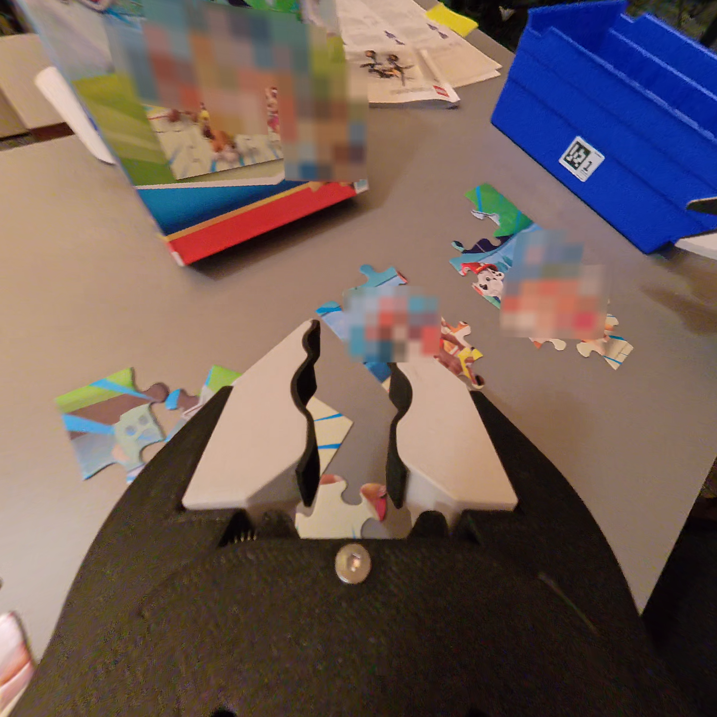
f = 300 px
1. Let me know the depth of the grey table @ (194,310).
9 in
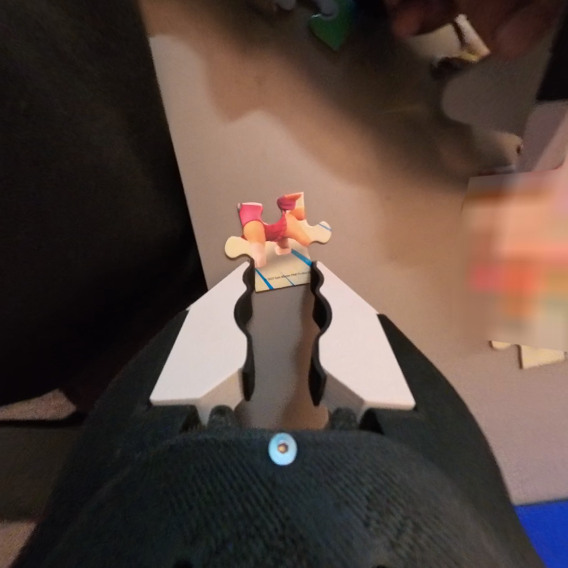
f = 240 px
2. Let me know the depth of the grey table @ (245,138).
6 in
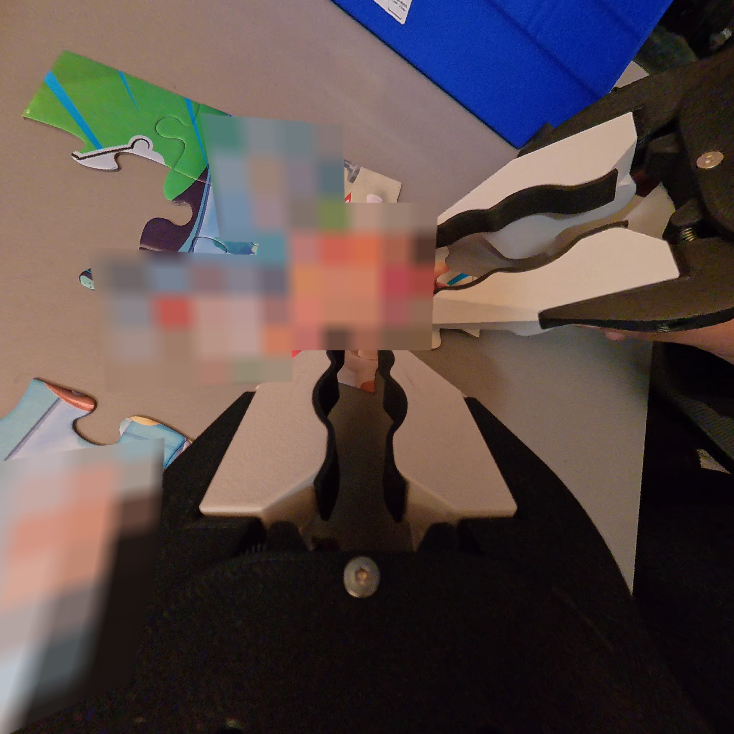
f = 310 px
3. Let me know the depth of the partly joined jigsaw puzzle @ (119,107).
6 in
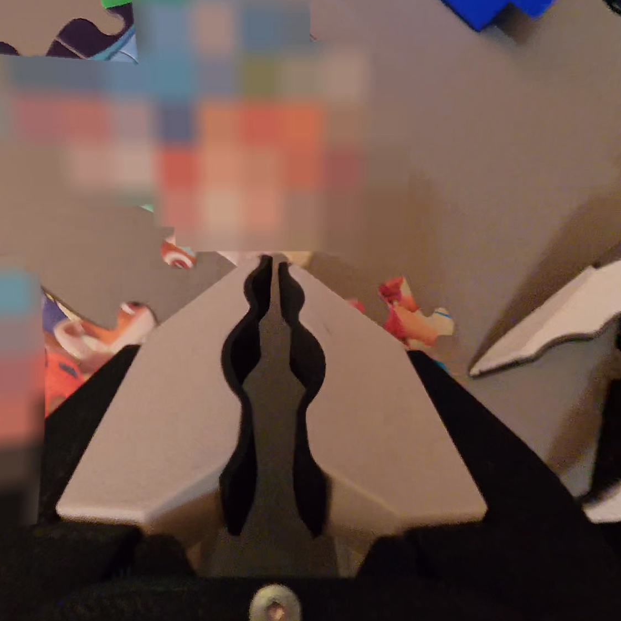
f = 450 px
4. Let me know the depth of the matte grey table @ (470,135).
10 in
